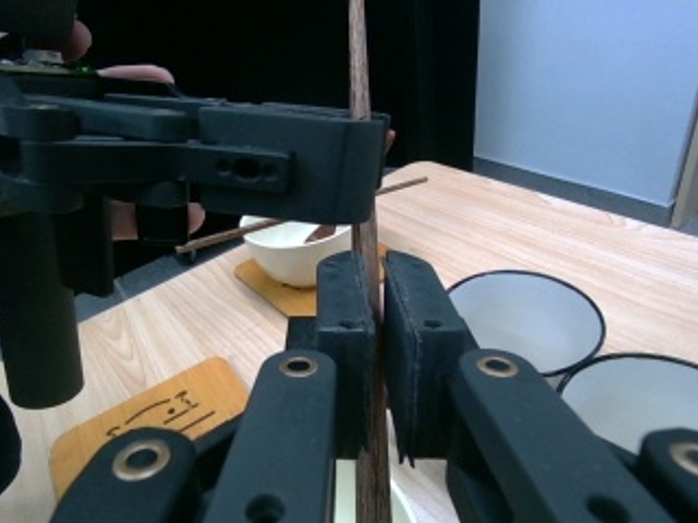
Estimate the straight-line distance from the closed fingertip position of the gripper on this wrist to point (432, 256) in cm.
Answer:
38.7

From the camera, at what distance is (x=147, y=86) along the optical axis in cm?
16.3

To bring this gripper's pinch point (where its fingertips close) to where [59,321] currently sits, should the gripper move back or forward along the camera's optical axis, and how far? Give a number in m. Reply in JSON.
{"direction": "forward", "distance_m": 0.060}

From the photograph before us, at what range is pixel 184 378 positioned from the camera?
0.381m

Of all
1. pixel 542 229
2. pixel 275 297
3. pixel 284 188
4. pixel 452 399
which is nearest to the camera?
pixel 452 399

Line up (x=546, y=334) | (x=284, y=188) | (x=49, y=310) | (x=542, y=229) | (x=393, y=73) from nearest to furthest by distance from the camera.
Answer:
(x=284, y=188) → (x=49, y=310) → (x=546, y=334) → (x=542, y=229) → (x=393, y=73)

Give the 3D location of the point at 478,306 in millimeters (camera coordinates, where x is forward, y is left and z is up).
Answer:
(297, -80, -28)

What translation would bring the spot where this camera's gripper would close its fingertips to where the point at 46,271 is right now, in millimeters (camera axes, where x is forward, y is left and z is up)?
(49, 110, 3)

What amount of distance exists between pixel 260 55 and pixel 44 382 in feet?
3.852

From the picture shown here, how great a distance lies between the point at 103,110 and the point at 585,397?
23.1 cm

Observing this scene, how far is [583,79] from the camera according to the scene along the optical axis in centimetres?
147.3

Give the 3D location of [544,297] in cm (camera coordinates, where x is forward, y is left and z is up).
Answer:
(28.7, -11.6, -2.1)

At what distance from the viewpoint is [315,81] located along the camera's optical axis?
1316mm

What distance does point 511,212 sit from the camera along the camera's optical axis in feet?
1.775

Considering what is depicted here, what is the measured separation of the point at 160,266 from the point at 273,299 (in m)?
1.107

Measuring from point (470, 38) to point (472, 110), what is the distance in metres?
0.219

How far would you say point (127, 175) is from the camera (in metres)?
0.097

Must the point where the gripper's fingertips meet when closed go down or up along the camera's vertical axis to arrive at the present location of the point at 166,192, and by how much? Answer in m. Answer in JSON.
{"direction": "up", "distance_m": 0.022}

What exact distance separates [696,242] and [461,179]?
26.7 cm

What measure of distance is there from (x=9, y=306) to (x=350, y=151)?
13.9 cm

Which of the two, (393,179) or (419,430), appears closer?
(419,430)

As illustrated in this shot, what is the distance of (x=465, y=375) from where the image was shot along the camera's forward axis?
6.9cm

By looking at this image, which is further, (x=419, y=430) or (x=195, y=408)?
(x=195, y=408)

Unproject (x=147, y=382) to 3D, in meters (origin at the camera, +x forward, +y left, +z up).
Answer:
(0.391, 0.170, -0.102)

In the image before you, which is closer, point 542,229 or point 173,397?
point 173,397

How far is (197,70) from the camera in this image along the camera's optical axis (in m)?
1.112

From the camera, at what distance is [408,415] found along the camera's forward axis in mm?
79
